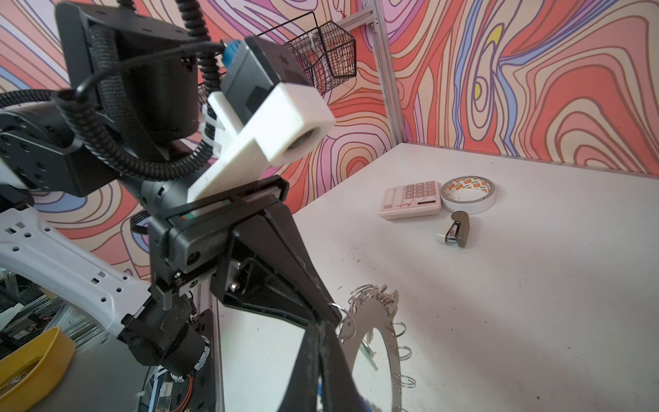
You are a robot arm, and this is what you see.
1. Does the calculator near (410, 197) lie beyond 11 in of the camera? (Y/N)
Y
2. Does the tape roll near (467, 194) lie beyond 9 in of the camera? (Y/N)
Y
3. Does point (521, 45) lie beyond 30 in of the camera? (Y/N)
N
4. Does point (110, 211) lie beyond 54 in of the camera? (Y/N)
N
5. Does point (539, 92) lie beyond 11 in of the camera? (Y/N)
Y
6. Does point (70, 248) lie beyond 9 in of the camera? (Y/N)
Y
